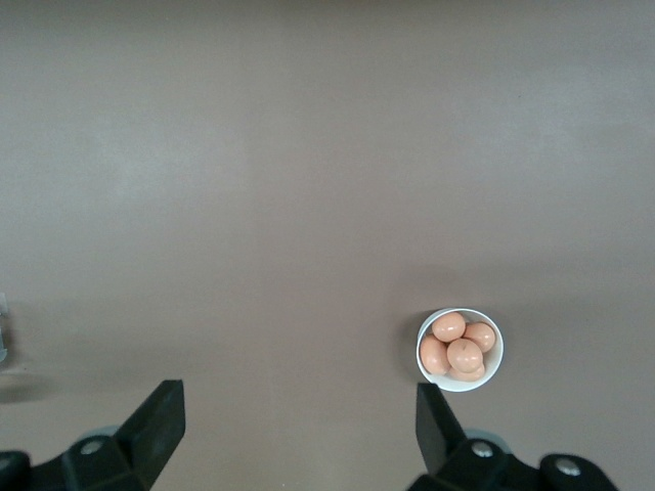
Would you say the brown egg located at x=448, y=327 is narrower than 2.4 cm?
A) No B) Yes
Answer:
A
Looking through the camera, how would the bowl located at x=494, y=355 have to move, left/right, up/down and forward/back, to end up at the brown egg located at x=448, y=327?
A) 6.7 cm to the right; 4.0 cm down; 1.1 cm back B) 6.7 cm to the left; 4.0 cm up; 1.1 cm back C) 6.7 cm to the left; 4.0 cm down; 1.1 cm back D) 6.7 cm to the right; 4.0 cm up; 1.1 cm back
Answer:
B
